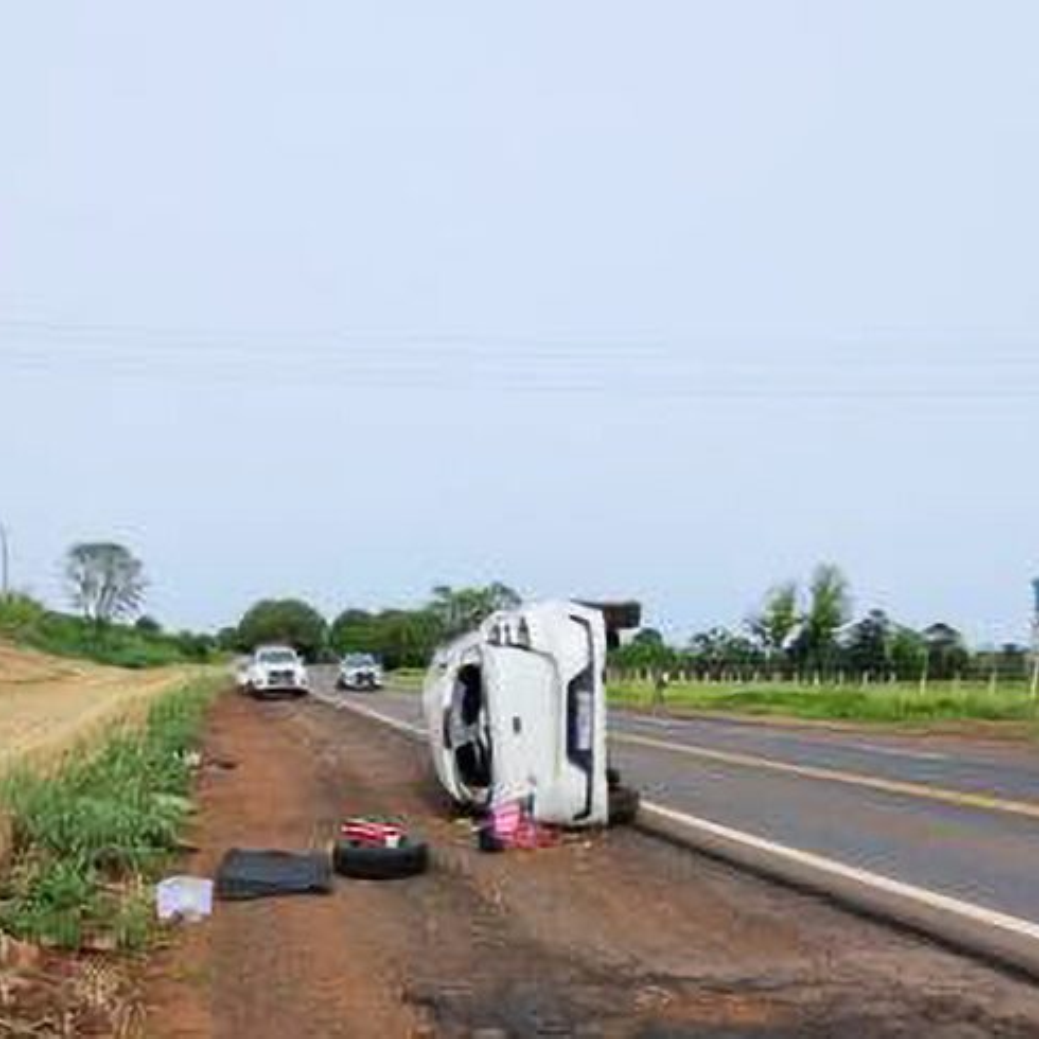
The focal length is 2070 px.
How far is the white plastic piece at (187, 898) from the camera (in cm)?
1231.2
